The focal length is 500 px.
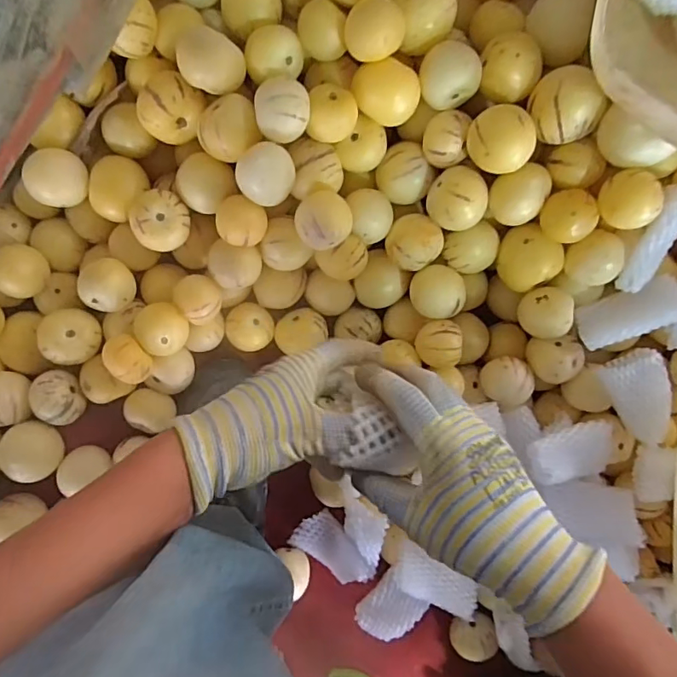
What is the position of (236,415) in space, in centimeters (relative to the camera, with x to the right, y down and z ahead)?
(-6.1, 4.6, 29.6)

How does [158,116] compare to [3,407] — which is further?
[3,407]

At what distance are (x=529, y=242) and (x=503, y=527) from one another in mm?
267

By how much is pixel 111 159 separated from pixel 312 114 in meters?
0.186

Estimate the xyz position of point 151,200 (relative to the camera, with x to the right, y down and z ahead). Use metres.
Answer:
(-0.161, -0.118, 0.419)

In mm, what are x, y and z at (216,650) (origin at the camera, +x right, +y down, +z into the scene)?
(-59, 150, 239)

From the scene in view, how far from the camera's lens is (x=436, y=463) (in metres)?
0.299

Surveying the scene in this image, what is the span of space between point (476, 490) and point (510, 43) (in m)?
0.340

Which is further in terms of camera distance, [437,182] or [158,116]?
[437,182]

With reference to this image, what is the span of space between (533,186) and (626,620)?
1.029ft

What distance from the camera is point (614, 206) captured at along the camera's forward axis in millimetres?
416

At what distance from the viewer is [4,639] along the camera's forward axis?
21.8 centimetres

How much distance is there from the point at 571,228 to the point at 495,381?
0.517ft

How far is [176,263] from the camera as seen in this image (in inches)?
19.00

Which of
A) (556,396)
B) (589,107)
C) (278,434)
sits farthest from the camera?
(556,396)

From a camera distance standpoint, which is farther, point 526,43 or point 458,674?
point 458,674

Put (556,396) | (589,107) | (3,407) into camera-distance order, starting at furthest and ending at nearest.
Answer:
(556,396), (3,407), (589,107)

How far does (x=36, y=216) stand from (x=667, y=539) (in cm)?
69.6

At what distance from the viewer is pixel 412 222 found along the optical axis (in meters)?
0.463

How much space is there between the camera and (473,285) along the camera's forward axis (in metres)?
0.502

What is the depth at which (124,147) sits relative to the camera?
0.433 m

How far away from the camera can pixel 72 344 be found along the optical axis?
44.3 cm

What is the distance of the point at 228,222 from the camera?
42.9 centimetres
